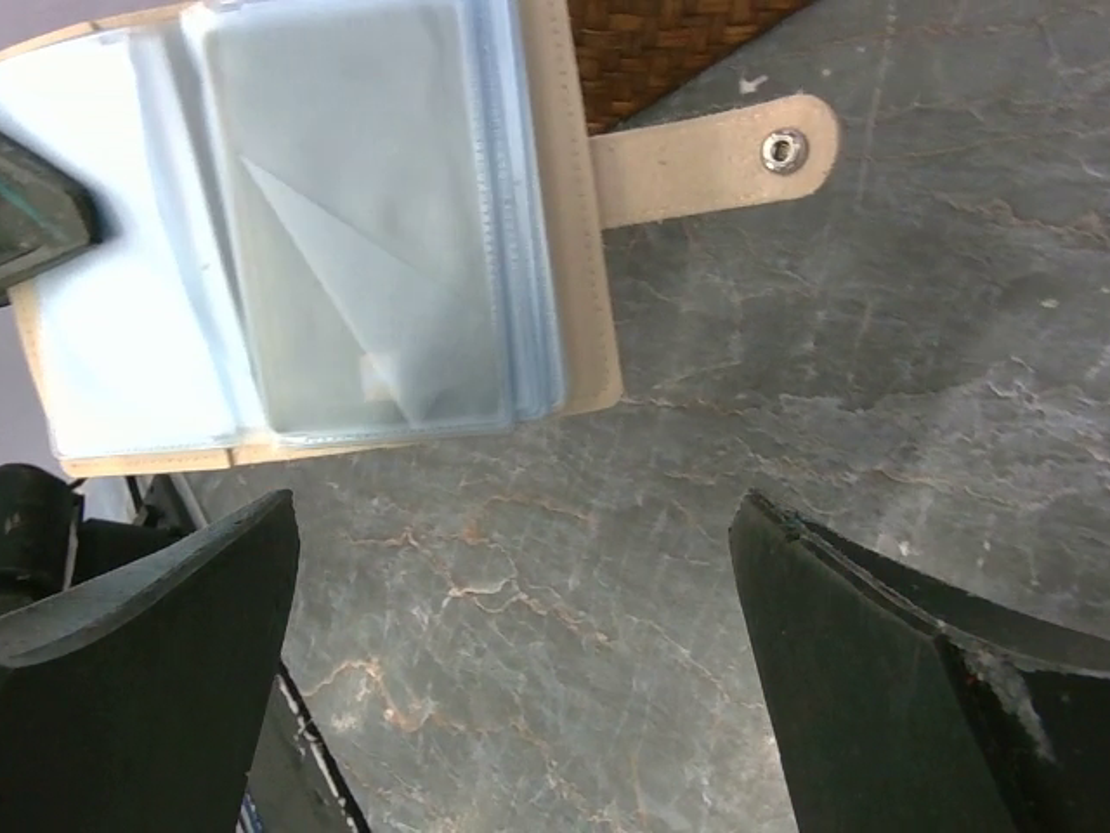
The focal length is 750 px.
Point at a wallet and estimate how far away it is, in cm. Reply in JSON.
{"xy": [236, 113], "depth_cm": 15.8}
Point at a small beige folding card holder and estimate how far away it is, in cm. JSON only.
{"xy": [124, 330], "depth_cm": 18.0}
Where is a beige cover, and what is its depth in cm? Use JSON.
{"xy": [680, 169], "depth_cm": 16.4}
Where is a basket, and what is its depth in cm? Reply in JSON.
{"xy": [651, 42], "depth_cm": 29.1}
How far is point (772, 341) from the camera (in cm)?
25.3
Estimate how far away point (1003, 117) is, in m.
0.22
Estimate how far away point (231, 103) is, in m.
0.16
